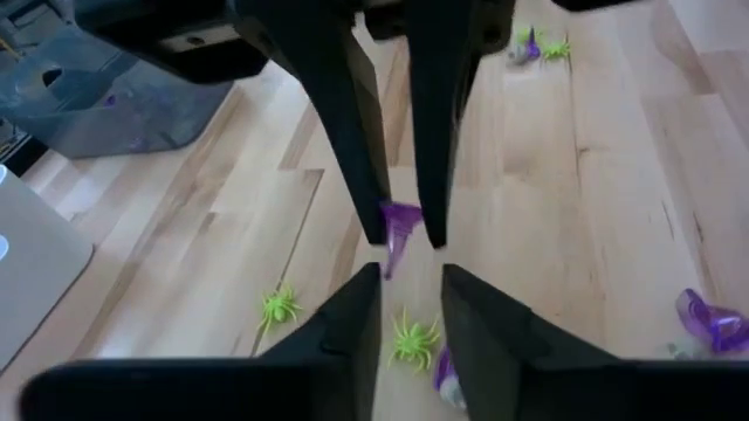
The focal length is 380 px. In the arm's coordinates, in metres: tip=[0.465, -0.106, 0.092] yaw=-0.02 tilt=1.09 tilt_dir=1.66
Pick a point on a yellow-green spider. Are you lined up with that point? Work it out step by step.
Yellow-green spider: at (414, 339)
Where the gripper would land if lowered vertically: (439, 382)
Offset right in the picture ~ -0.009 m
Offset up in the picture ~ 0.022 m
Picture right, in the arm's axes = (cos(yaw), sin(yaw)) = (cos(-0.02), sin(-0.02)) = (1.000, -0.020)
Picture up, in the arm's axes = (-sin(yaw), cos(yaw)) = (0.020, 1.000)
Move = offset right * picture right + offset up * picture up = -0.009 * (1.000, -0.020) + 0.022 * (0.020, 1.000) = (-0.009, 0.022) m
Goal = tip + move = (0.465, -0.106) + (-0.009, 0.022) = (0.456, -0.084) m
Length of the move = sqrt((-0.009)**2 + 0.022**2) = 0.024 m
Lined up (within 0.02 m)? 0.024 >= 0.02, so no
